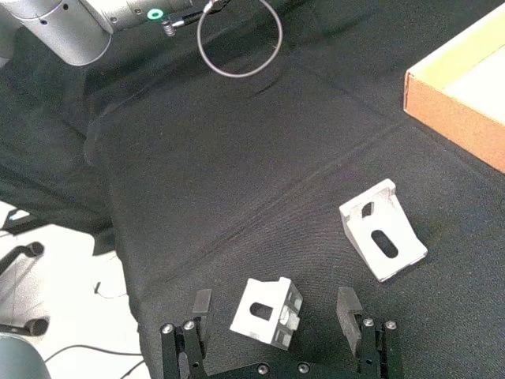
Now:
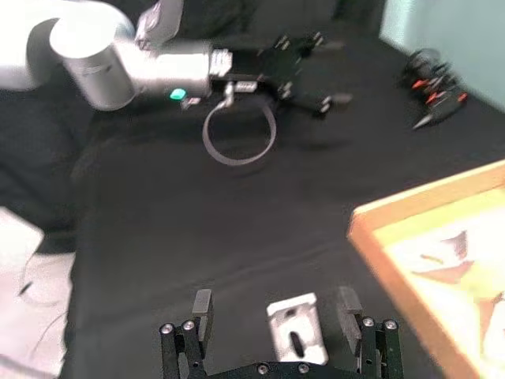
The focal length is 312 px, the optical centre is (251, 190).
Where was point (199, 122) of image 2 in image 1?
[196, 54]
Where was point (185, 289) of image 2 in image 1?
[236, 226]
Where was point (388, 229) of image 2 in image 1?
[452, 88]
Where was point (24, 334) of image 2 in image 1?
[112, 325]
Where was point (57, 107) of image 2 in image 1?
[54, 108]
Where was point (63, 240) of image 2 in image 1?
[111, 235]
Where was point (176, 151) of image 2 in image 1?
[179, 93]
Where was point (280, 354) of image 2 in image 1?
[368, 259]
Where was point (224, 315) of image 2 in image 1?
[288, 239]
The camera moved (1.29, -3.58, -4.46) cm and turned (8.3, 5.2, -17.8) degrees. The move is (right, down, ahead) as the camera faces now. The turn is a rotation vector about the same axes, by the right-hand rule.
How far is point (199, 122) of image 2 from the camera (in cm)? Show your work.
Match in image 1: (196, 54)
Lens distortion: small
With the camera's turn undone = (196, 54) rotated by (-8.3, -5.2, 17.8) degrees = (207, 89)
Parallax in y = 89 - 122 = -33 px
Pixels from centre = 89 - 190 = -101 px
Depth = (focal length * move down - pixels from centre * move ahead) / parallax = (312 * (-3.58) - (-101) * (-4.46)) / (-33) = (-1116.96 - 450.46) / (-33) = -1567.42 / (-33) = 47.5 cm
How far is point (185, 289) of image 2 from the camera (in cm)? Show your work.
Match in image 1: (236, 226)
Lens distortion: small
With the camera's turn undone = (236, 226) rotated by (-8.3, -5.2, 17.8) degrees = (189, 262)
Parallax in y = 262 - 289 = -27 px
Pixels from centre = 262 - 190 = 72 px
Depth = (focal length * move down - pixels from centre * move ahead) / parallax = (312 * (-3.58) - 72 * (-4.46)) / (-27) = (-1116.96 - (-321.12)) / (-27) = -795.84 / (-27) = 29.5 cm
